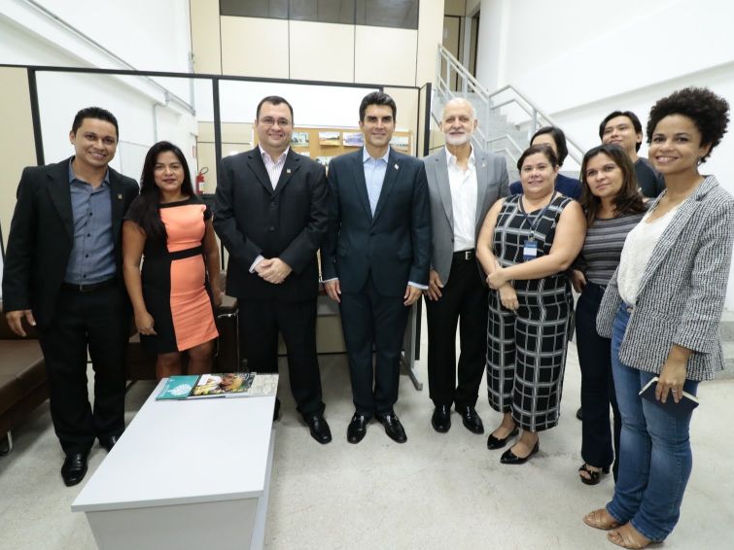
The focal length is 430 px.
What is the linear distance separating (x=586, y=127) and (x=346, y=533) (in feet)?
17.6

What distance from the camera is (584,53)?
17.3 feet

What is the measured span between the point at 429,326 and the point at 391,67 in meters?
6.35

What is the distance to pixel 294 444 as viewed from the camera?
2280 millimetres

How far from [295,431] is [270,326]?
0.63 meters

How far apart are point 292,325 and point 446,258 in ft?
2.80

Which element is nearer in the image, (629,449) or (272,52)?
(629,449)

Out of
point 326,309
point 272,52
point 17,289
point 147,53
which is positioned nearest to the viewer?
point 17,289

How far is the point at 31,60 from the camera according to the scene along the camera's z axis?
10.8ft

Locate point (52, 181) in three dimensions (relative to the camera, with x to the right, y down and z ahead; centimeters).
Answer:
(-132, -39, 182)

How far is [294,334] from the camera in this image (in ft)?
7.33

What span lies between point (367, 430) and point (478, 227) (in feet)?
4.15

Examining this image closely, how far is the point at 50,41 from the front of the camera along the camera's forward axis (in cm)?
339

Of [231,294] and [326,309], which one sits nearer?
[231,294]

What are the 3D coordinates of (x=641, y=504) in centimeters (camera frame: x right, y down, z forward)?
(102, 86, 159)

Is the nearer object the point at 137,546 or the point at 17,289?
the point at 137,546

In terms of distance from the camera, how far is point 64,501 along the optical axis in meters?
1.87

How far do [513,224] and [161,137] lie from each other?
5.30 metres

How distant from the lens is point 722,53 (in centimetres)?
348

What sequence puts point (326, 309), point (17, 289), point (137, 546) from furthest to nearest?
point (326, 309), point (17, 289), point (137, 546)

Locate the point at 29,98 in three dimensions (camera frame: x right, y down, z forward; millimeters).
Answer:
(-2293, -1199, 2957)

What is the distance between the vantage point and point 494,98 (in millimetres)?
7812

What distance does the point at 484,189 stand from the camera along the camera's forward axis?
2.11 m
